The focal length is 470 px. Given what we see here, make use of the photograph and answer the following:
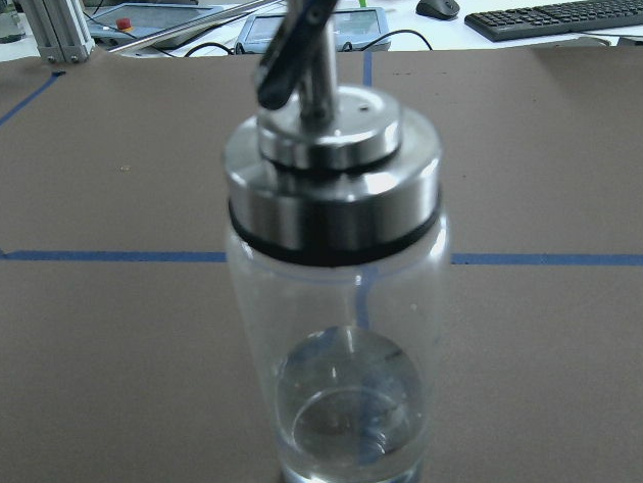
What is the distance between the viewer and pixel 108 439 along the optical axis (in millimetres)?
231

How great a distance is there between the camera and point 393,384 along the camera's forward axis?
14.3 cm

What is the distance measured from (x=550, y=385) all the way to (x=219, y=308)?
19.0 centimetres

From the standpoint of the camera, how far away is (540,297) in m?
0.288

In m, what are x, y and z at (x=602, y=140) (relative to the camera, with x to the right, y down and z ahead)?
(0.254, -0.092, 0.426)

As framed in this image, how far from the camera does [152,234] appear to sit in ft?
1.158

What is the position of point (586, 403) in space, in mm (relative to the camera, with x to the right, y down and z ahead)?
(131, 81, 234)

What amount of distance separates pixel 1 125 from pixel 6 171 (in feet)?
0.369

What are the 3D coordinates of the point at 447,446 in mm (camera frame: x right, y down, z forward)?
(59, 96, 221)

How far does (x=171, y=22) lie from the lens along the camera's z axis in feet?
3.350

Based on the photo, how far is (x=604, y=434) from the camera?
222 mm

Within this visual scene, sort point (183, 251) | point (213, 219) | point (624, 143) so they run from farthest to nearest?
point (624, 143) > point (213, 219) > point (183, 251)

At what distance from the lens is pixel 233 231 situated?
0.114 meters

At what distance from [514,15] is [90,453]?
42.71 inches

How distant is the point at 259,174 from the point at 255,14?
1.068 m

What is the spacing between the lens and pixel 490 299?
289 mm

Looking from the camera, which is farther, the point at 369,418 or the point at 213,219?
the point at 213,219

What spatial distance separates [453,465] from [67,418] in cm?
19.1

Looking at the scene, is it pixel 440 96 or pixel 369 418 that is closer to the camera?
pixel 369 418

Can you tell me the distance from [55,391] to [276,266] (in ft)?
0.686

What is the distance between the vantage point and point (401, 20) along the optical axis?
1043 mm

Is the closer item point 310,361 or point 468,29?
point 310,361

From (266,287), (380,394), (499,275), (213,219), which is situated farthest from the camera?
(213,219)
